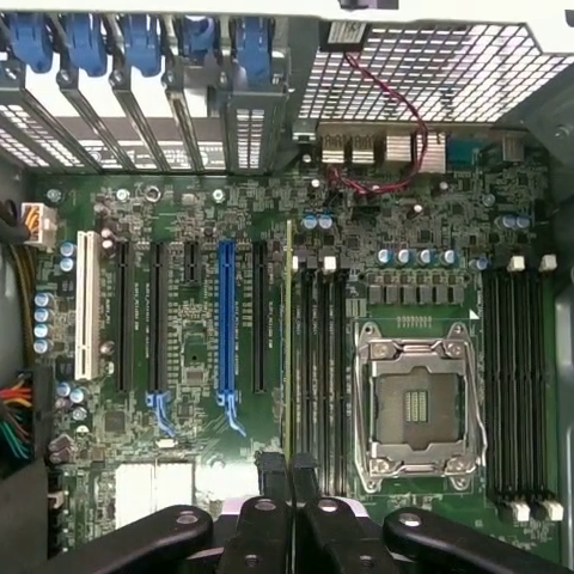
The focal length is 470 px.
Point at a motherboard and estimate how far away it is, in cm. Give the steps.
Pixel: (229, 319)
Edges: (42, 362), (553, 350)
Span in pixels = √((553 − 42)² + (362 − 350)²) = 511 px
Physical span ≈ 31.3 cm
Depth = focal length × physical span ÷ span in pixels = 470 × 31.3 ÷ 511 = 28.8 cm
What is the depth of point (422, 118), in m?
0.25
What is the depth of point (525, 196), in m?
0.30
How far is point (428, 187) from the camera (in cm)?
29.5
